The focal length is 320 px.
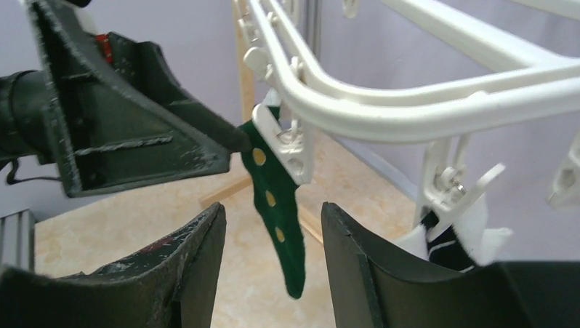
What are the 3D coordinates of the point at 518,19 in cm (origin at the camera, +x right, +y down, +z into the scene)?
(32.0, -20.3, 44.3)

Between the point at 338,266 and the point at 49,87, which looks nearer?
the point at 338,266

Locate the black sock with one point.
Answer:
[448, 251]

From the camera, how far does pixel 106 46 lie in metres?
0.216

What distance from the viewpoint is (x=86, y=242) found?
0.591m

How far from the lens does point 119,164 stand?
17.2 cm

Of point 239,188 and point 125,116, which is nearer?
point 125,116

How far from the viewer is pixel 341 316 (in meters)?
0.105

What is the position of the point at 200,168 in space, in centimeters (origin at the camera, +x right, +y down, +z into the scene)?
(-5.1, 0.2, 17.6)

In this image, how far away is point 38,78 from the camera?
192 millimetres

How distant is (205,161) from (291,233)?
138 millimetres

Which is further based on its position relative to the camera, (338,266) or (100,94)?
(100,94)

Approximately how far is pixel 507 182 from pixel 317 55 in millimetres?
522

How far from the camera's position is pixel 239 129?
0.267 m

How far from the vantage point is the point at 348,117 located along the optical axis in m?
0.117

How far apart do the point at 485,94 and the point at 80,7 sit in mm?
252

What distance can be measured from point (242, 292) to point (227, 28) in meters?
0.541

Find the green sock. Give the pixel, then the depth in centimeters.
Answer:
(277,207), 28.1 centimeters

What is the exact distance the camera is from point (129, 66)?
0.236 meters
